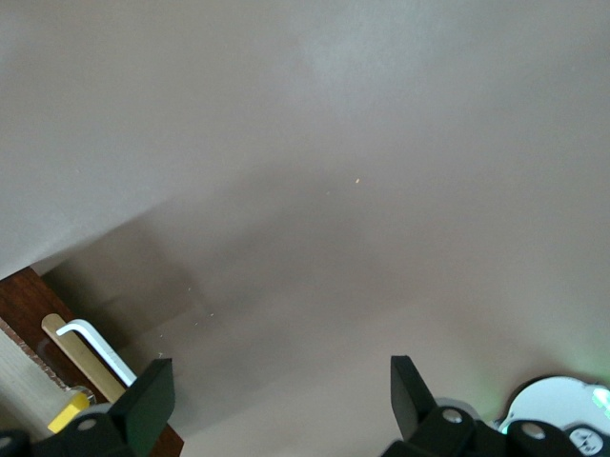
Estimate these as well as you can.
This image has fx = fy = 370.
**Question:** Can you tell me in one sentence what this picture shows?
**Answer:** Two black gripper fingers are at the bottom of a view of a mostly bare grey surface, with a dark brown wooden piece, a white bent bar, a tan stick and something yellow at the left, and a white rounded object with a greenish glow at the lower right.

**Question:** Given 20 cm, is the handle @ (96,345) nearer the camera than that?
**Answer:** no

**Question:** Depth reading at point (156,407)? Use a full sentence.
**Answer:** The image puts point (156,407) at a depth of 13.1 cm.

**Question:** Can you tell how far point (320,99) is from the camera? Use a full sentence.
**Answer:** Along the camera's viewing axis, point (320,99) is 49.5 cm out.

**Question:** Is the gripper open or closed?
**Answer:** It is open.

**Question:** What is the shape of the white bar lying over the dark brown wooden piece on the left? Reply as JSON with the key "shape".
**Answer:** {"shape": "long and thin with a bent end"}

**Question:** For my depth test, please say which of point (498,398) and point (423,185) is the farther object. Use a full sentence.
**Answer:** Measured from the camera, the farther of point (498,398) and point (423,185) is point (498,398).

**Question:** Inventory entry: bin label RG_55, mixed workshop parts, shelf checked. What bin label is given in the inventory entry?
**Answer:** RG_55

